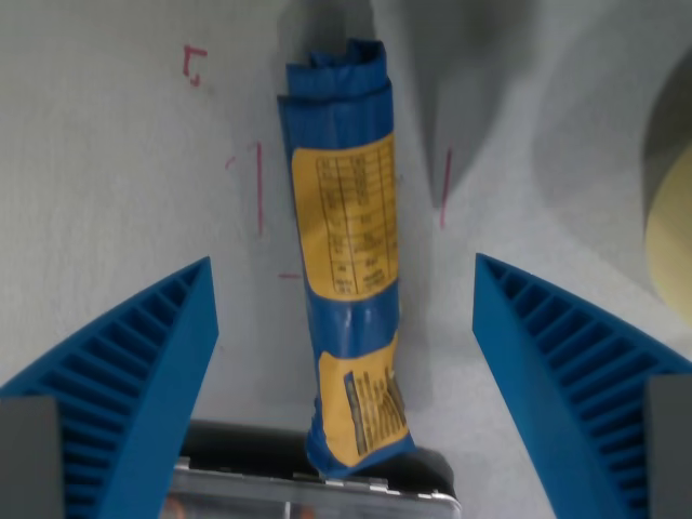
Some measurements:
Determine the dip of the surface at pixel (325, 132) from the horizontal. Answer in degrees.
26°
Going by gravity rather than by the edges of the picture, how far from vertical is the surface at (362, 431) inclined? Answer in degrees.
81°
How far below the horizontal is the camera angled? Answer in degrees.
66°
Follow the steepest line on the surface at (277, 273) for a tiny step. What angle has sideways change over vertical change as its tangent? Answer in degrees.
90°
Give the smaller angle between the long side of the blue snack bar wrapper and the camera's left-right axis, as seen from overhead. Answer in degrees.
84°
